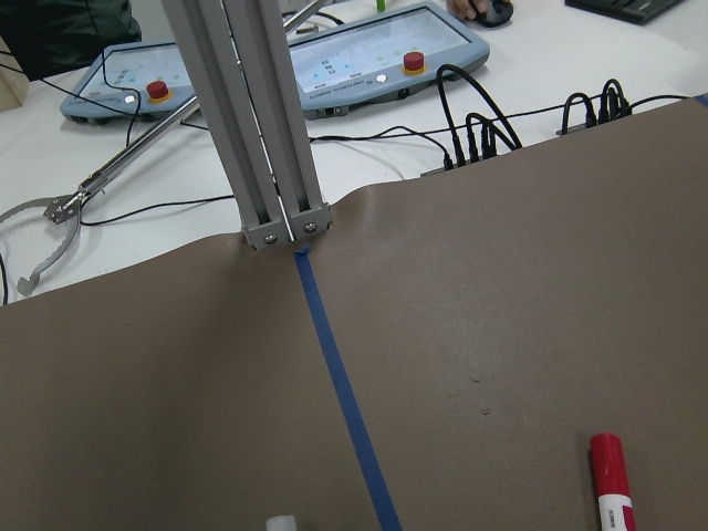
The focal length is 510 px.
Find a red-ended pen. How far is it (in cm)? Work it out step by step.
Location: (605, 445)
Endpoints: (596, 485), (627, 480)
Size in the image = √((627 − 596)² + (485 − 480)²) = 31 px
True size ≈ 1.6 cm
Distance = focal length × true size / size in the image = 510 × 1.6 / 31 = 26.3 cm
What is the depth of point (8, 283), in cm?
57.8
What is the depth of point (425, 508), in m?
0.27
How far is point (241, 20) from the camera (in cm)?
28.6
